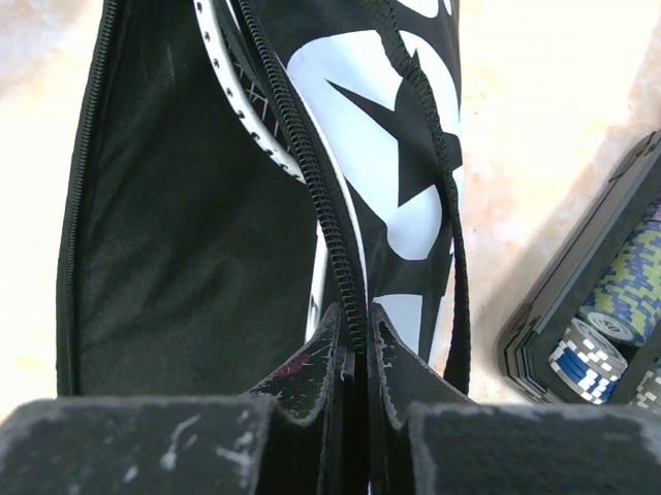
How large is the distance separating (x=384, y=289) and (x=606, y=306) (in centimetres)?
15.8

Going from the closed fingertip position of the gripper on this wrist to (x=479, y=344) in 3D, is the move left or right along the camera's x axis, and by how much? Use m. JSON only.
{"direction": "right", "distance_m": 0.091}

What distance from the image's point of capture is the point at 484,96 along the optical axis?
32.9cm

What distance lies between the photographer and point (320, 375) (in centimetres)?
8.6

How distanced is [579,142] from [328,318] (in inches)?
11.46

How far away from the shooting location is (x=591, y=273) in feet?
0.83

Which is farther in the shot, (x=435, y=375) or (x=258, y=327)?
(x=258, y=327)

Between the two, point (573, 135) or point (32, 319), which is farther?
point (573, 135)

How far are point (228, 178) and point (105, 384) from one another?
0.14 metres

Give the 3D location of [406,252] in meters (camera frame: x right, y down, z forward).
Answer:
(0.028, 0.002, 0.162)

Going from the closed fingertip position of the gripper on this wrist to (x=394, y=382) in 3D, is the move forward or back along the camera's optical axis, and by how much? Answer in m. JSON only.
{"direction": "back", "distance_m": 0.067}

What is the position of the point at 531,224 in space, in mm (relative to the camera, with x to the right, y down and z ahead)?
(145, -17, 309)

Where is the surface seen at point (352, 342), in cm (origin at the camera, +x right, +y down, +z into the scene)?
(0.6, 2.4, 11.1)

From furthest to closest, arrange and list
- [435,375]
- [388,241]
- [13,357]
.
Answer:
[13,357]
[388,241]
[435,375]

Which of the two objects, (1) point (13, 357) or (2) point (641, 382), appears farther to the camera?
(1) point (13, 357)

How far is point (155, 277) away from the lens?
0.27 m

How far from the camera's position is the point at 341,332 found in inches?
4.47

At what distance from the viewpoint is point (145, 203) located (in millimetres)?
262

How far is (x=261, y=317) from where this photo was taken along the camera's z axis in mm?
260

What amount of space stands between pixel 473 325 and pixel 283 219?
0.479 feet

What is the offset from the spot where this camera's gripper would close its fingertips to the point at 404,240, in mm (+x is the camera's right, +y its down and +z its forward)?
(17, -24, 13)

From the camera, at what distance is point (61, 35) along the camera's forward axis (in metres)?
0.34

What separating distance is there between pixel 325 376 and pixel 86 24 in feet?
1.19

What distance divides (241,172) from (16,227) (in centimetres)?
16.6

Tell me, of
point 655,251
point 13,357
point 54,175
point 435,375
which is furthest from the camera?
point 54,175

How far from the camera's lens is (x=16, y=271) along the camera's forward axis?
30.5 cm

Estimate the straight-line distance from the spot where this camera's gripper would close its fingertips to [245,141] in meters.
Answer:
0.15
